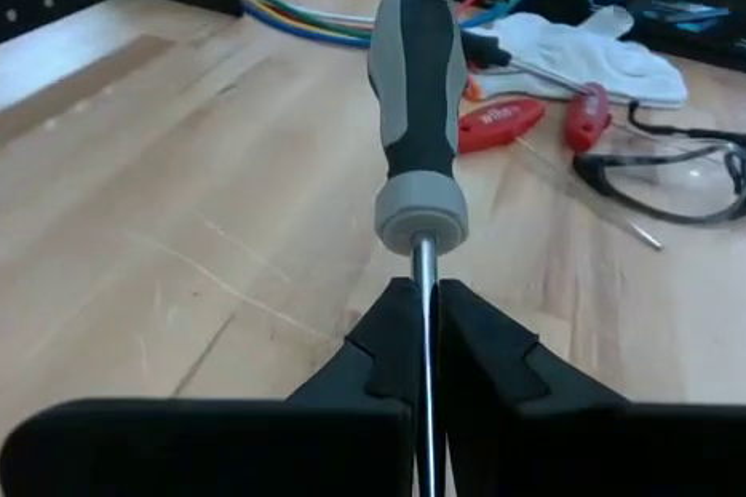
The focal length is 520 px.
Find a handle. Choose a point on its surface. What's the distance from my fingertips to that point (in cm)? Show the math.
Where the fingertips would meet: pixel (423, 304), depth ≈ 11.0 cm
Handle: pixel (414, 58), depth ≈ 12.8 cm
Forward = object depth - fingertip depth = 12.8 - 11.0 = 1.8 cm
Right of the fingertips ≈ -0.1 cm
Down from the fingertips ≈ -5.8 cm
Straight-line distance = √(forward² + right² + down²) = √(1.8² + (-0.1)² + (-5.8)²) = 6.1 cm
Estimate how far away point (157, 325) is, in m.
0.19
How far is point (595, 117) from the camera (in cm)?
32.0
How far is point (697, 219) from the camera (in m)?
0.28
